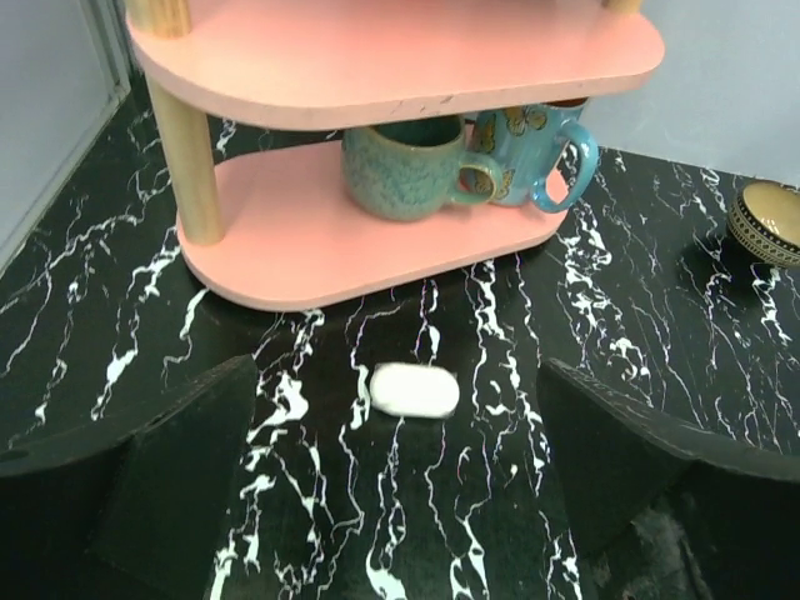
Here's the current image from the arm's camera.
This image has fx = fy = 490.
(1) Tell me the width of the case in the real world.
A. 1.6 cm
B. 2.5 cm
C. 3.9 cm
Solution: C
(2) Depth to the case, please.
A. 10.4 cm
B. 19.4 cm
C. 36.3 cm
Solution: C
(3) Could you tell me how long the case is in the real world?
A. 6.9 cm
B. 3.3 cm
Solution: A
